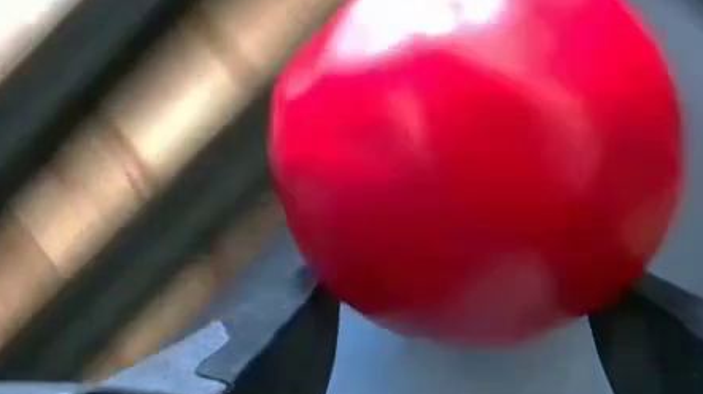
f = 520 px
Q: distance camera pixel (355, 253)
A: about 7.3 centimetres
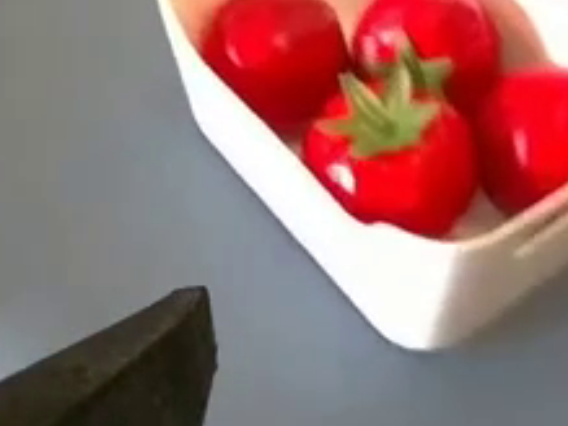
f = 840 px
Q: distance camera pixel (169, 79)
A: about 42.4 centimetres
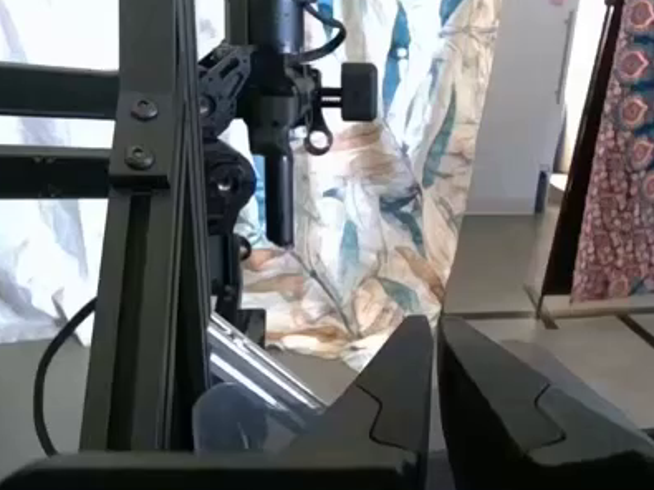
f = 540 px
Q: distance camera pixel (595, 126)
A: about 127.9 centimetres
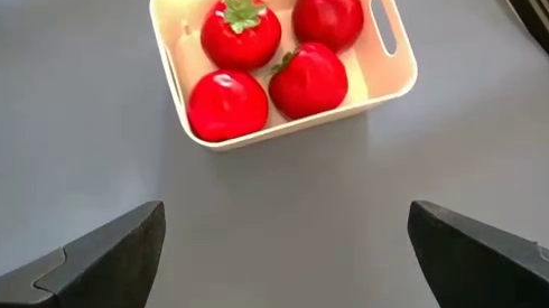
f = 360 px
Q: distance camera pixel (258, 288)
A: about 33.8 centimetres
